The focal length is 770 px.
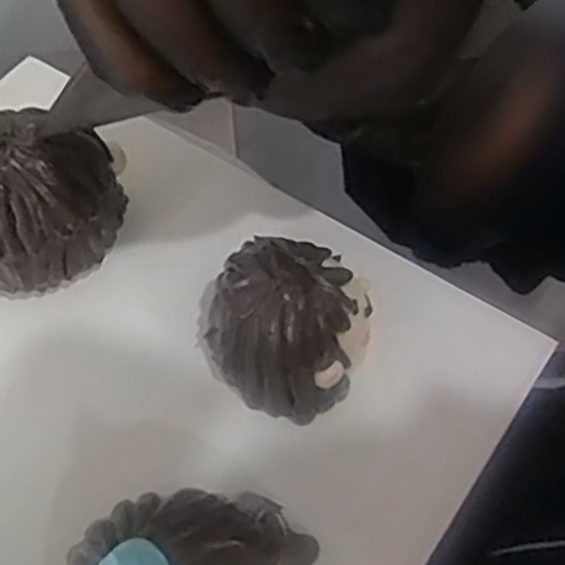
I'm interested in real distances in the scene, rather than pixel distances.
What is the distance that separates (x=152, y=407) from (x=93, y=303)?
1.57 inches

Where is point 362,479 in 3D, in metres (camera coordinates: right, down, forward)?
(0.022, 0.055, 0.212)

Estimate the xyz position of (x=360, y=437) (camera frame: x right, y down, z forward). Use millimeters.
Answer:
(22, 44, 217)

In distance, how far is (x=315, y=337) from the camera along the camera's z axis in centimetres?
19.9

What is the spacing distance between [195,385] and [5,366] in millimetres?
60

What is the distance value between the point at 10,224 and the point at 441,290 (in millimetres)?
130

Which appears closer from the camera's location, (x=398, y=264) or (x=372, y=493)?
(x=372, y=493)

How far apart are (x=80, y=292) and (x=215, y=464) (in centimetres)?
7.1

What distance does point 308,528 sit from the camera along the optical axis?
0.20 meters

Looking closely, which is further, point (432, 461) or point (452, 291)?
point (452, 291)

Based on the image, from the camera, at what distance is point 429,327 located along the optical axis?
0.23 m

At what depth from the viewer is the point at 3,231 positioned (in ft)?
0.71

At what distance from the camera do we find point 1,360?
0.23 m

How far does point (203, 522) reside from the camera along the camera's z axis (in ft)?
0.56

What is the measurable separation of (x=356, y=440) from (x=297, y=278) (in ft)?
0.17

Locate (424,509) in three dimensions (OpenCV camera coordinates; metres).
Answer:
(0.039, 0.062, 0.210)

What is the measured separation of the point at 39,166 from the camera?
0.707ft

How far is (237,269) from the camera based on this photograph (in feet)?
0.69

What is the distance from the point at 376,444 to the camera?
0.22 meters

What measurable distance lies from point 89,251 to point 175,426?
60 mm

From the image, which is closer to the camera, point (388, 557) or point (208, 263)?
point (388, 557)
